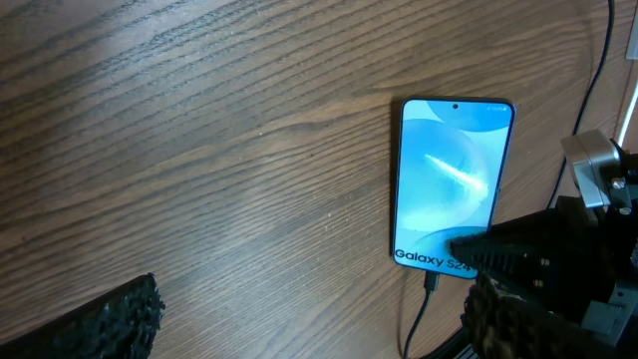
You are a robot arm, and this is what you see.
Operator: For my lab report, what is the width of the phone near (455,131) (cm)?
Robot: About 7.5 centimeters
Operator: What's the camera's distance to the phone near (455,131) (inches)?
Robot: About 9.2 inches
